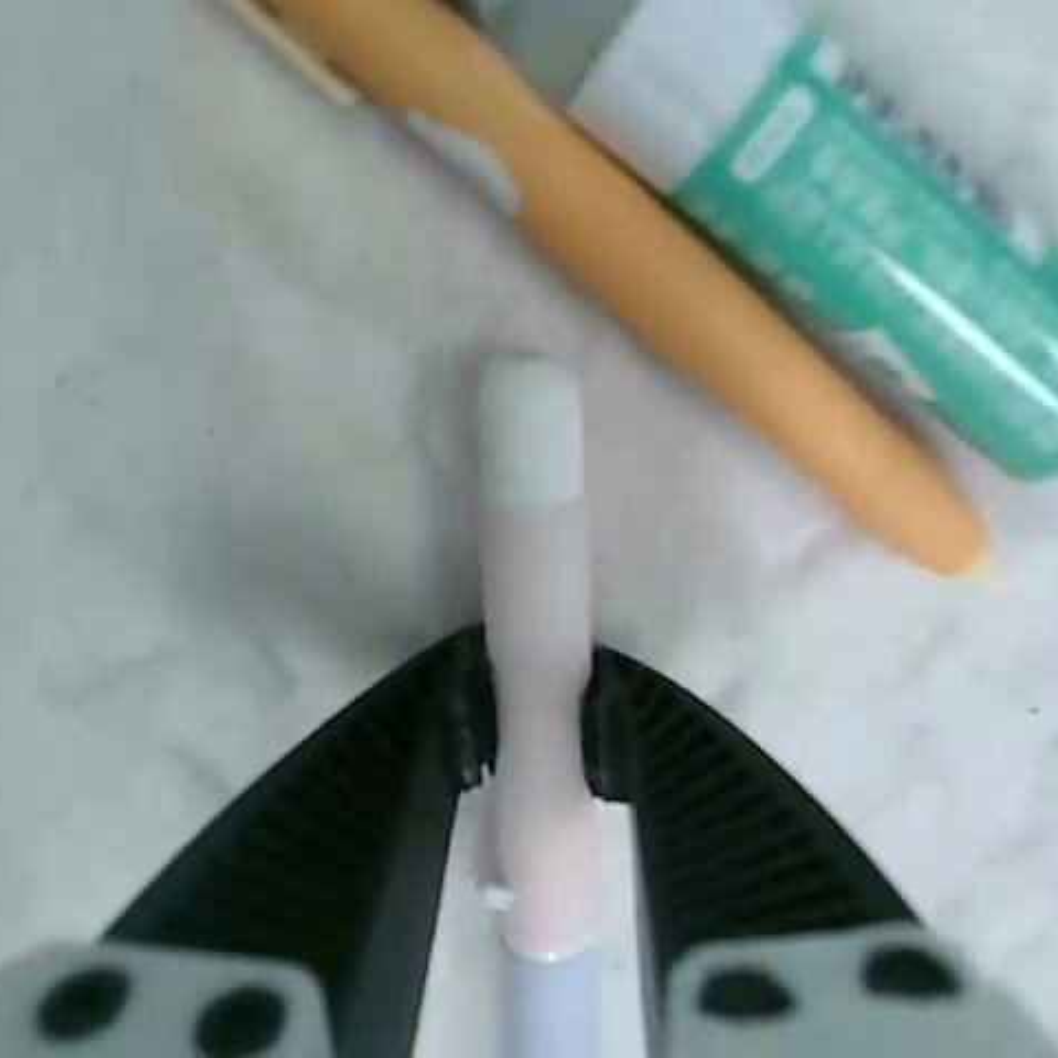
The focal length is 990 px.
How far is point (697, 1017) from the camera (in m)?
0.074
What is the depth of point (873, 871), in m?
0.092
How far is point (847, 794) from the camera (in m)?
0.130
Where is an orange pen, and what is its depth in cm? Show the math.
Pixel: (662, 267)
Edges: (601, 303), (675, 219)
Apparent size = √((675 − 601)² + (303 − 219)²) = 112 px
Physical size ≈ 1.1 cm
Depth = focal length × physical size ÷ apparent size = 990 × 1.1 ÷ 112 = 9.7 cm
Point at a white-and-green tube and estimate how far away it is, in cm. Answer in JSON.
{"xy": [878, 201], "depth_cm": 9.4}
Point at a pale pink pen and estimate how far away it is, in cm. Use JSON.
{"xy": [530, 508], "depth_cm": 11.2}
